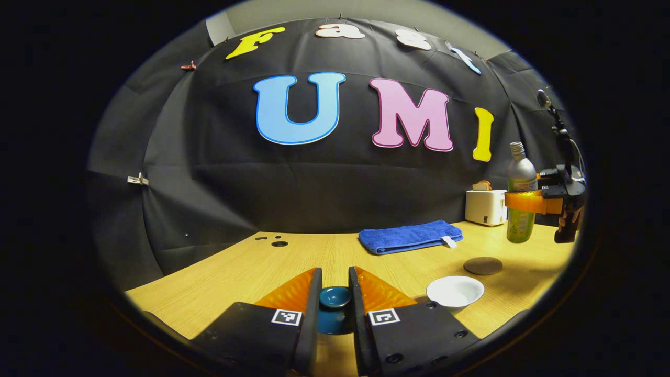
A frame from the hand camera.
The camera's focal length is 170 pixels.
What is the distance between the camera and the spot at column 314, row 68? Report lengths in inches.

18.2 in.

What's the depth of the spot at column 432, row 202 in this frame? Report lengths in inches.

23.7 in.

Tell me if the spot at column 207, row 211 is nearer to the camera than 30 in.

Yes.

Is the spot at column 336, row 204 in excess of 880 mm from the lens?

No.

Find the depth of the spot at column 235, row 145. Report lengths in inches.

19.9 in.

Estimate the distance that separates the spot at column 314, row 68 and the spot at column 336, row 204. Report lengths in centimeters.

59.3 cm.

